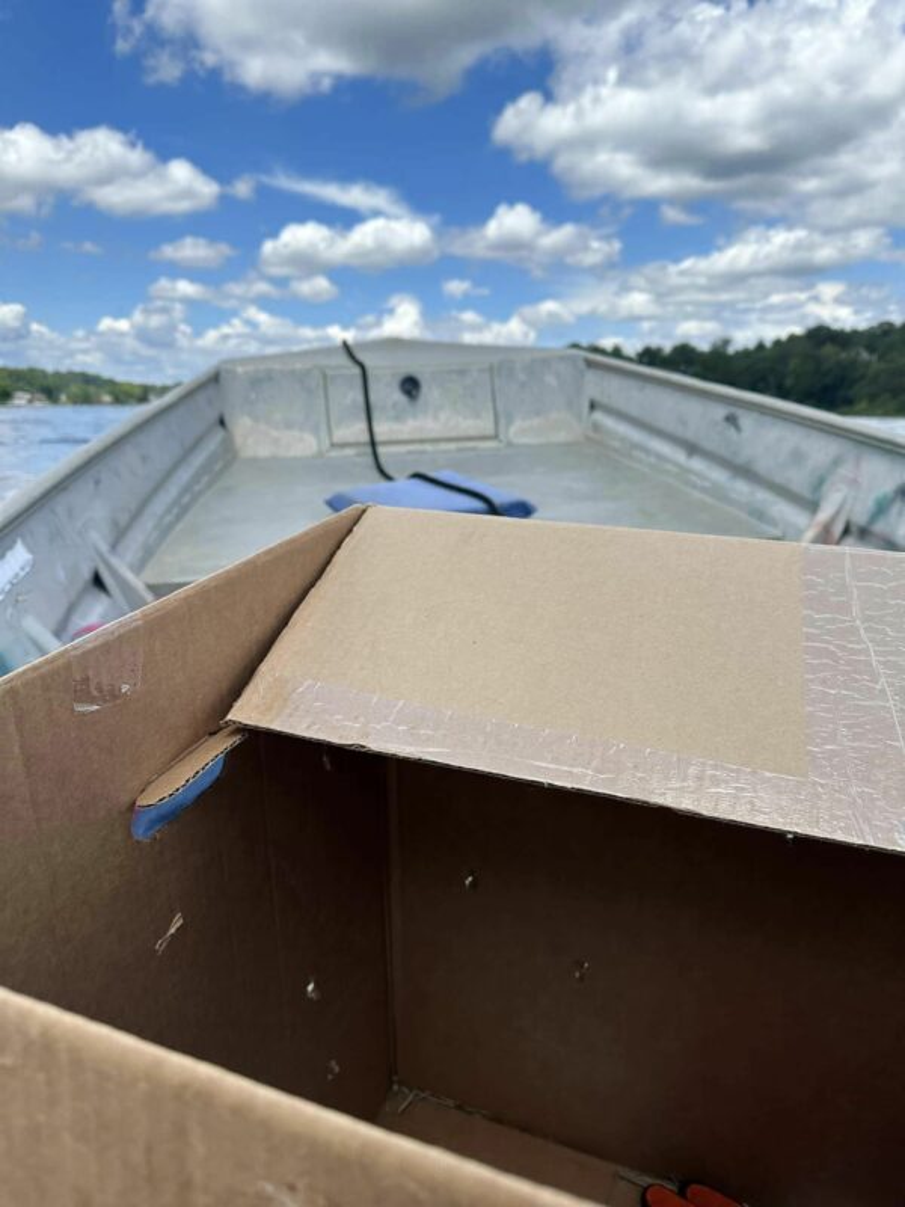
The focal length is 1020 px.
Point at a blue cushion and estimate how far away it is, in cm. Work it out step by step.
Location: (432, 497)
Edges: (331, 495), (533, 504)
Span in the image = √((533 - 331)² + (504 - 495)²) = 202 px
Actual span ≈ 39.0 cm
Distance = focal length · actual span / span in the image = 1020 · 39.0 / 202 = 196.9 cm
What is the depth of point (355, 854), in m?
1.231
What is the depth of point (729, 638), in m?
1.030
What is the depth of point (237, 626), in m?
1.039
